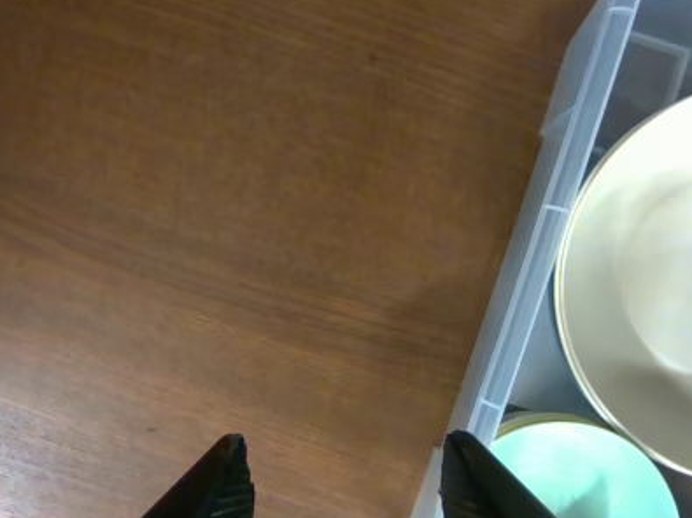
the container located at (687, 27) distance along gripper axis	29 centimeters
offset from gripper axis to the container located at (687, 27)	20 centimeters to the right and 5 centimeters up
